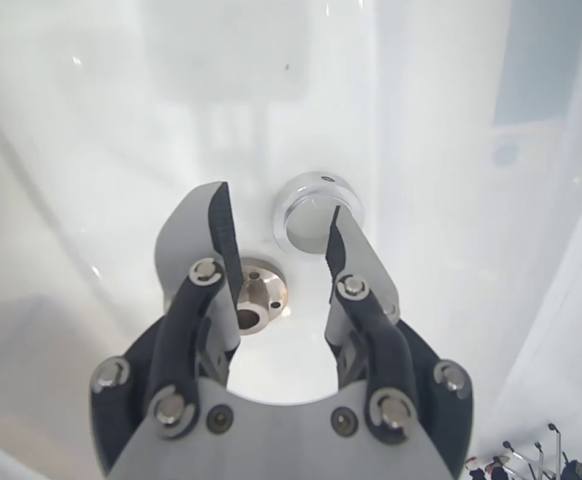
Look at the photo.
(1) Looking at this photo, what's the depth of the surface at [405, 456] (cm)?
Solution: 5.7 cm
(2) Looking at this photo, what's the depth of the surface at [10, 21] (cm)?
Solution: 9.9 cm
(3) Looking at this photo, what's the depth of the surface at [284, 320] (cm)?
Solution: 21.9 cm
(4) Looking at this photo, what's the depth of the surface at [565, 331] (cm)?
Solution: 28.8 cm
